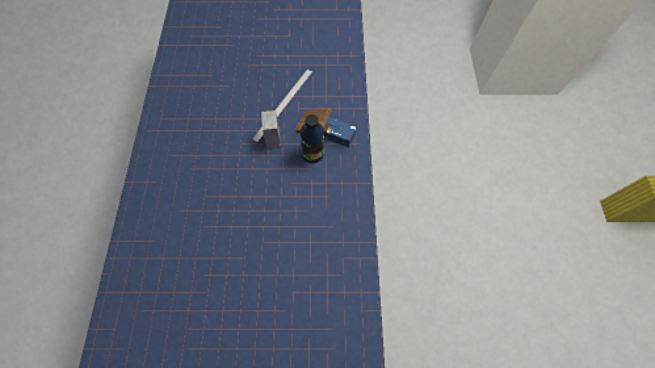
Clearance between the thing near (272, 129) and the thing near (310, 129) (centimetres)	5.9 centimeters
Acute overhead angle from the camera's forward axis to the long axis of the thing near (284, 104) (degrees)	28 degrees
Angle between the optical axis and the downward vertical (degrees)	23 degrees
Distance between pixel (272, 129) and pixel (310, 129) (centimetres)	11.0 centimeters
